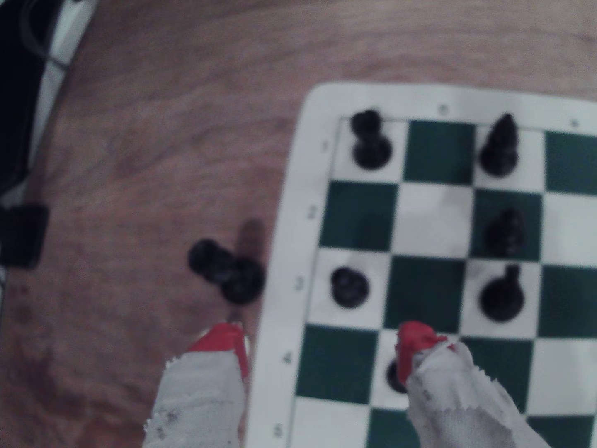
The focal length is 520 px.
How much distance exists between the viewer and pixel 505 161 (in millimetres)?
232

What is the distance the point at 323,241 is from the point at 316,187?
30mm

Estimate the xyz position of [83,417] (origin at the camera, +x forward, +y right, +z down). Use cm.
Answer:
(26.4, -13.6, 11.7)

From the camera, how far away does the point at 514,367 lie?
0.21 meters

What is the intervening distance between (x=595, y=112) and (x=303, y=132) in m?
0.17

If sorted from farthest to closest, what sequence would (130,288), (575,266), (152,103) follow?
(152,103) > (130,288) > (575,266)

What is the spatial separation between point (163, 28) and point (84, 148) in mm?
108

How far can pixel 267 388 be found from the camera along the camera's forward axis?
240 millimetres

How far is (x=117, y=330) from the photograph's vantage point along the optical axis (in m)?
0.28

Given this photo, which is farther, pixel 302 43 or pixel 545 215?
pixel 302 43

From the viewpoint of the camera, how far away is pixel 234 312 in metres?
0.26

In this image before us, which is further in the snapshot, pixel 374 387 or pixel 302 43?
pixel 302 43

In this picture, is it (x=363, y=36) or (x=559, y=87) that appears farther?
(x=363, y=36)

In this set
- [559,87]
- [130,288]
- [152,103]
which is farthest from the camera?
[152,103]

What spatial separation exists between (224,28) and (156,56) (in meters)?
0.05

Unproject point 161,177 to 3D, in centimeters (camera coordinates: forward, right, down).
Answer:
(30.1, -8.4, -2.9)

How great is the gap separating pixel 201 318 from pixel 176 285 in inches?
0.99

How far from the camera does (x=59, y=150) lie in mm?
340

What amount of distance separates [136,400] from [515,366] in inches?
7.91

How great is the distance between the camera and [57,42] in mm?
388

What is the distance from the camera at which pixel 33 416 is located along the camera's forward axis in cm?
27.5

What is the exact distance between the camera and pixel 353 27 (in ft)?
0.98

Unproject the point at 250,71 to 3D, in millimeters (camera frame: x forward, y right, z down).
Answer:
(309, -32, -96)
